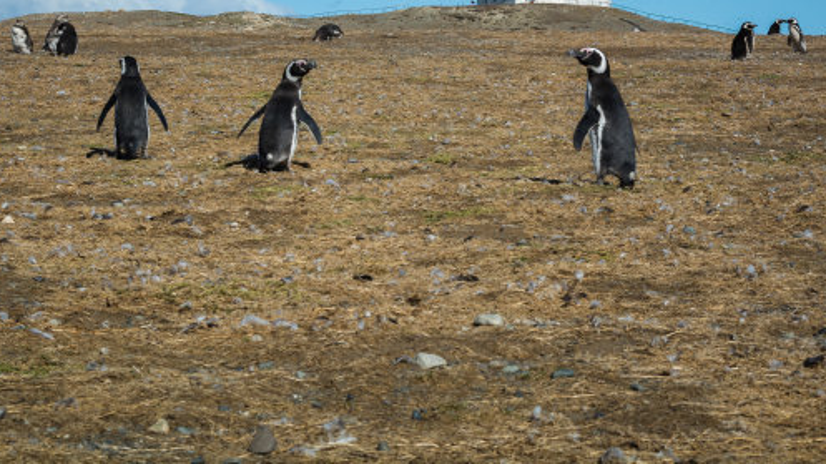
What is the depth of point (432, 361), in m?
6.475
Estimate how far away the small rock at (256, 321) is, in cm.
735.2
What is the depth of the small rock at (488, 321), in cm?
741.0
